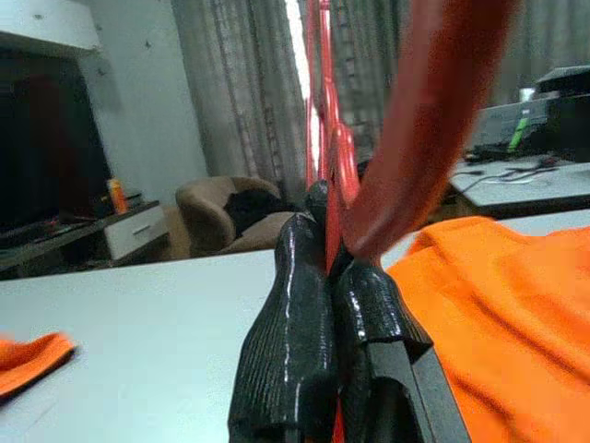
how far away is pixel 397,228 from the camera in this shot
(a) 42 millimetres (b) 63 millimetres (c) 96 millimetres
b
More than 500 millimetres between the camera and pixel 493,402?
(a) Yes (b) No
b
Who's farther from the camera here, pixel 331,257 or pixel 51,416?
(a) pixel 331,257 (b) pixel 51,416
b
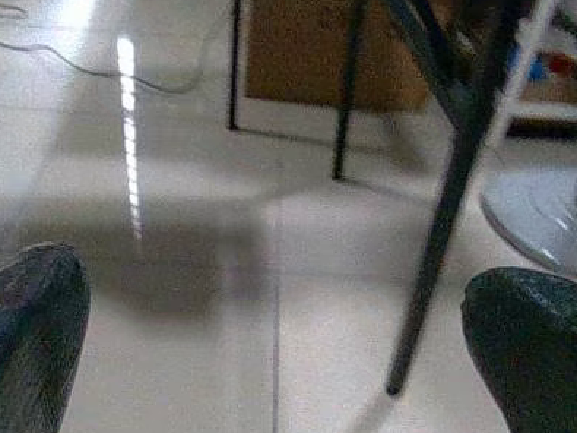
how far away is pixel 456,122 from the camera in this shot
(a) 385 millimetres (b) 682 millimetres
b
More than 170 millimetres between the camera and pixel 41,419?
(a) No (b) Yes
a
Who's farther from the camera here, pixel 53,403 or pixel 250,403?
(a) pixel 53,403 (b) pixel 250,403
b
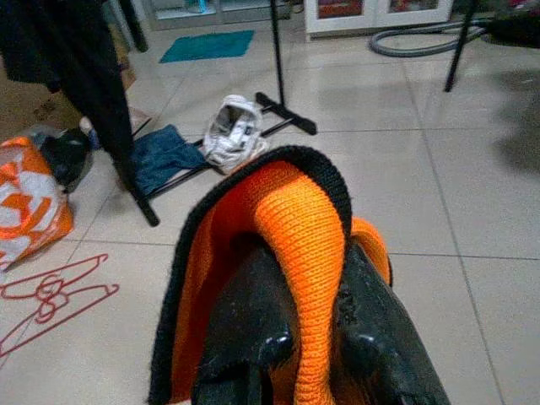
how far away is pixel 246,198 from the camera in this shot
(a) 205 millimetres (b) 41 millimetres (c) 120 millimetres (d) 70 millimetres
d
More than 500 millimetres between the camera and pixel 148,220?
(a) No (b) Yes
b
